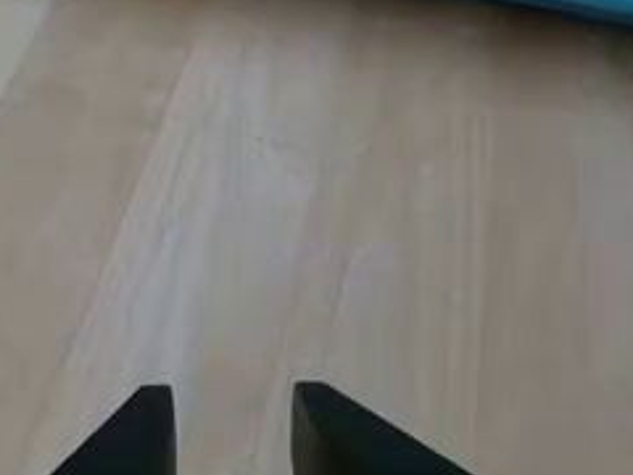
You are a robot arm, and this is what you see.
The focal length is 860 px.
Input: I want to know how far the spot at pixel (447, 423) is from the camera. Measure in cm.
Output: approximately 20.4 centimetres
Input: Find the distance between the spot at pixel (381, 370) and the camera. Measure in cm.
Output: approximately 20.9 centimetres
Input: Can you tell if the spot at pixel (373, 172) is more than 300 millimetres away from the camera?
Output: nope
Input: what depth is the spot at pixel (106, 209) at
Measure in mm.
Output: approximately 222 millimetres
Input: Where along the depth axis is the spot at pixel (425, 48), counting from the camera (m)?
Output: approximately 0.285 metres
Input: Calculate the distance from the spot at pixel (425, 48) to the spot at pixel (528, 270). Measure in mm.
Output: approximately 86 millimetres
